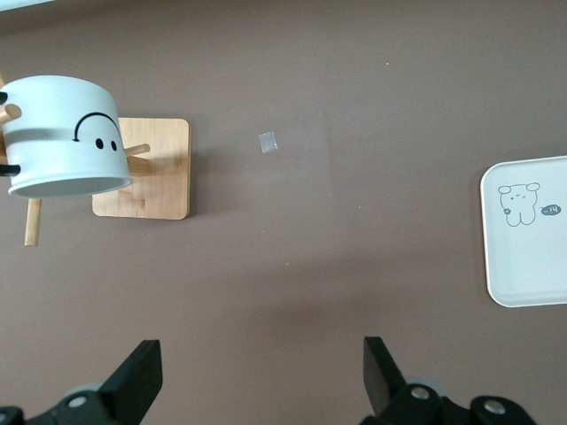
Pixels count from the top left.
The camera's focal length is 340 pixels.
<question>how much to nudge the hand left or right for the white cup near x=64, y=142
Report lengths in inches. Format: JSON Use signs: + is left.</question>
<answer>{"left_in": 6.6}</answer>
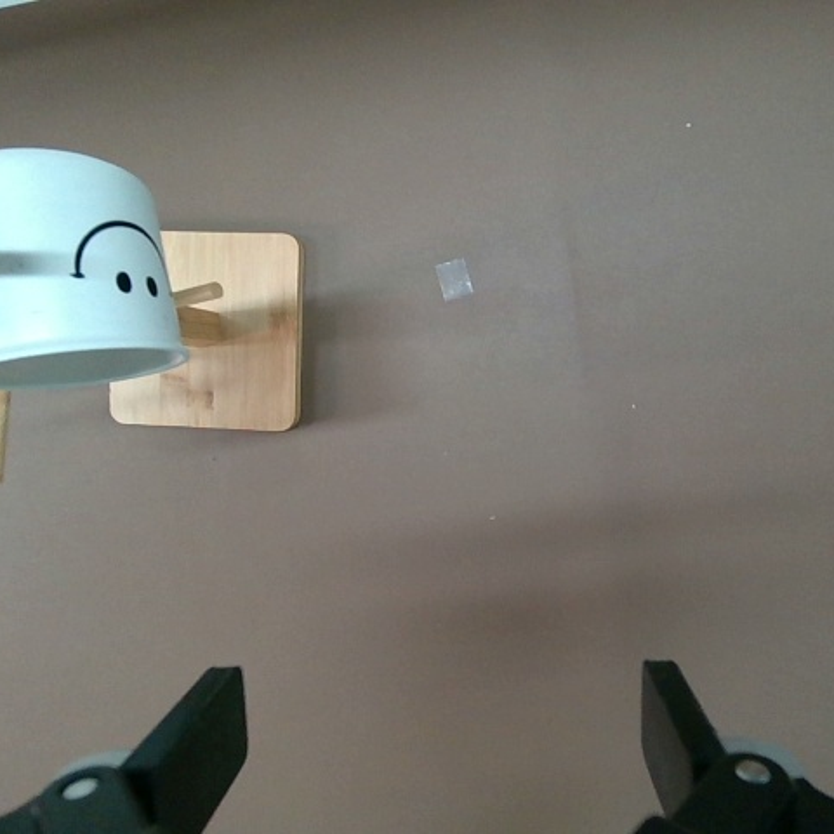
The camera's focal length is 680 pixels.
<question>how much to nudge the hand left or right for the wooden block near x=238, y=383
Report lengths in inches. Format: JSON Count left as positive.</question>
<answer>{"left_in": 7.8}</answer>
